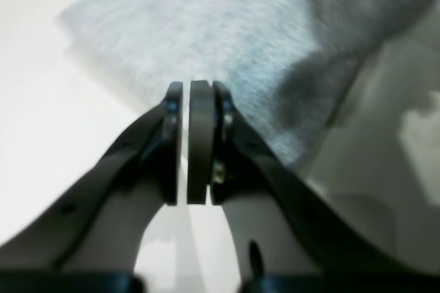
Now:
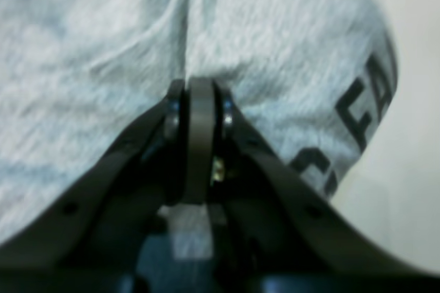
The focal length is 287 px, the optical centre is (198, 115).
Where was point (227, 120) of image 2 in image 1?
on the gripper
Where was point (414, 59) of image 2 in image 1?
out of view
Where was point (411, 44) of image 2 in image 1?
out of view
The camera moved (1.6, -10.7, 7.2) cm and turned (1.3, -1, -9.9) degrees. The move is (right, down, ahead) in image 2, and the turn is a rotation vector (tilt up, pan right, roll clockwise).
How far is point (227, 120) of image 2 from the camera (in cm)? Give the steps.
In image 1: it moves with the camera, so can't triangulate
Estimated depth: about 9.5 cm
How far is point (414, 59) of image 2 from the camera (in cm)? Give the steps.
In image 1: out of view, so can't triangulate
Estimated depth: about 14.1 cm
